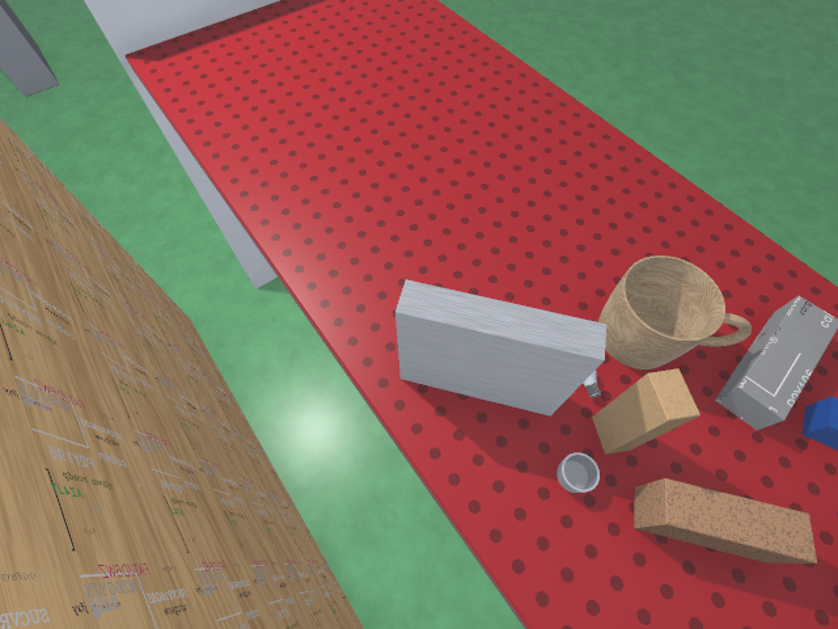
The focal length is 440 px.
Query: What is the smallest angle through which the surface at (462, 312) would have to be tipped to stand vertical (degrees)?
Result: 90°.
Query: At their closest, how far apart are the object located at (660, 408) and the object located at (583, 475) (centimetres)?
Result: 2.3 cm.
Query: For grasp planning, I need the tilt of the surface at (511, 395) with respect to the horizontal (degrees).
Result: 90°.
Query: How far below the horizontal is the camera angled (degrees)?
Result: 61°.
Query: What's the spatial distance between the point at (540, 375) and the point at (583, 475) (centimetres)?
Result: 12.5 cm.
